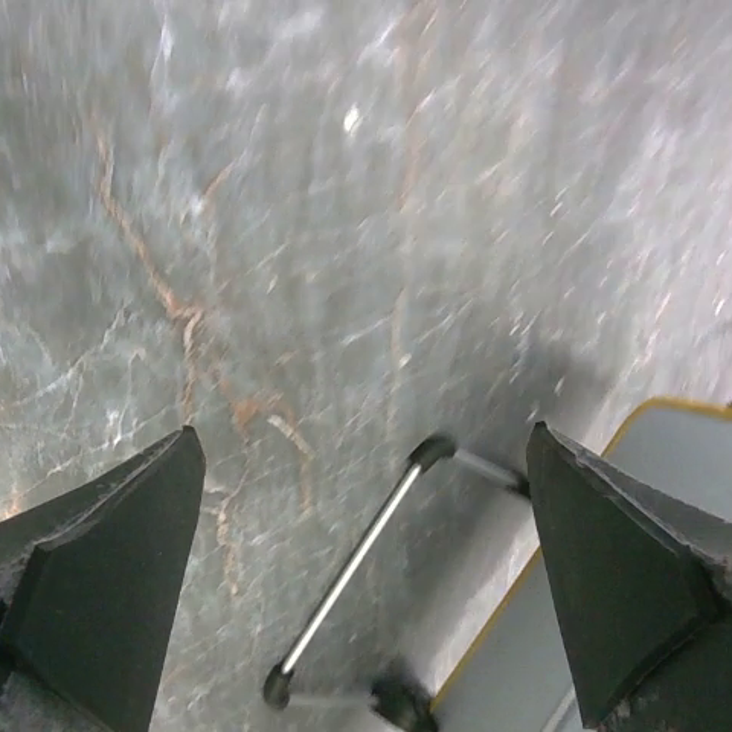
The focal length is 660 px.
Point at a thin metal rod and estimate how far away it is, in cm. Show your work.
Location: (414, 468)
Edge pixels: (282, 672), (417, 465)
Apparent size = √((417 − 282)² + (672 − 465)²) = 247 px
Actual size ≈ 12.2 cm
Depth = focal length × actual size / apparent size = 660 × 12.2 / 247 = 32.6 cm
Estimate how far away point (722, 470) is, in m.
0.323
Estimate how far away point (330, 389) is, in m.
0.261
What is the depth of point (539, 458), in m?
0.138
